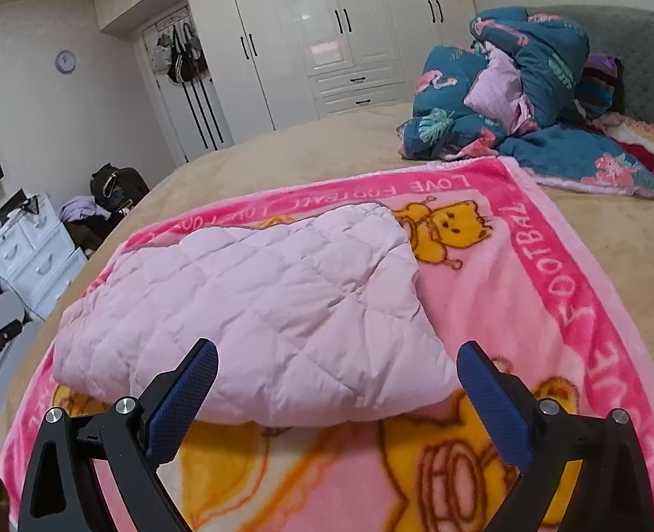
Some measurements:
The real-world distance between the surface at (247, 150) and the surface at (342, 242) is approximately 118.1 centimeters.
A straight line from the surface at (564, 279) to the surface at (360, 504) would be 35.4 centimeters long.
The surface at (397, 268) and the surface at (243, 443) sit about 24.4 centimeters from each other.
